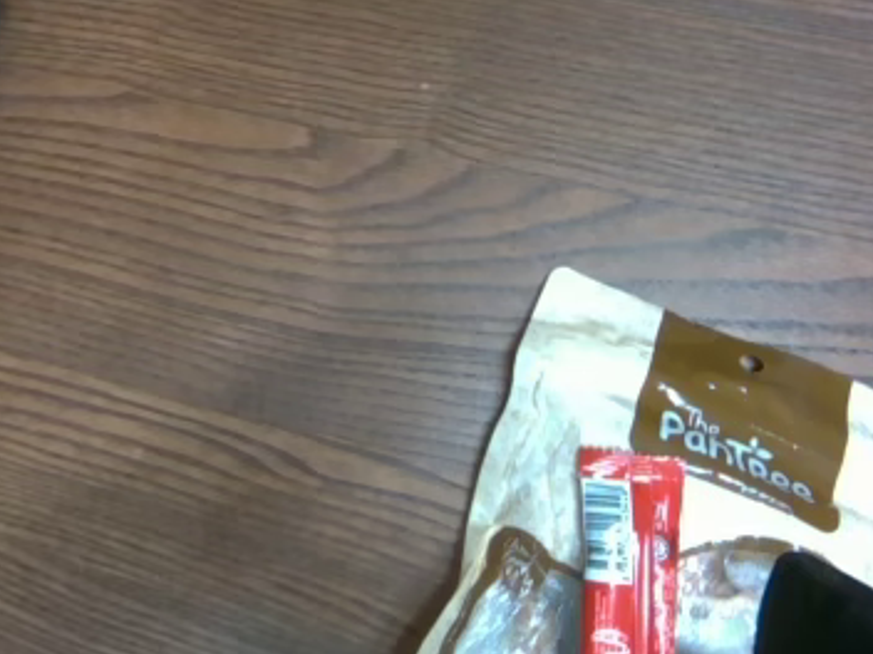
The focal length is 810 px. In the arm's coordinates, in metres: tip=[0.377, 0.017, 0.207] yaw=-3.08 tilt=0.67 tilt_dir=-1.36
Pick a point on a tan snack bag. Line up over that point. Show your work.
Tan snack bag: pixel (827, 471)
Spot straight below the gripper: (386, 522)
Gap right in the picture ≈ 0.150 m
Gap up in the picture ≈ 0.019 m
Picture right, in the arm's axes = (cos(yaw), sin(yaw)) = (cos(-3.08), sin(-3.08)) = (-0.998, -0.062)
Picture up, in the arm's axes = (-sin(yaw), cos(yaw)) = (0.062, -0.998)
Move = gap right × picture right + gap up × picture up = 0.150 × (-0.998, -0.062) + 0.019 × (0.062, -0.998) = (-0.149, -0.028) m
Target = tip + move = (0.377, 0.017) + (-0.149, -0.028) = (0.228, -0.011) m
Distance to move = √((-0.149)² + (-0.028)²) = 0.152 m
Lined up before moving (within 0.02 m)? 0.152 ≥ 0.02, so no
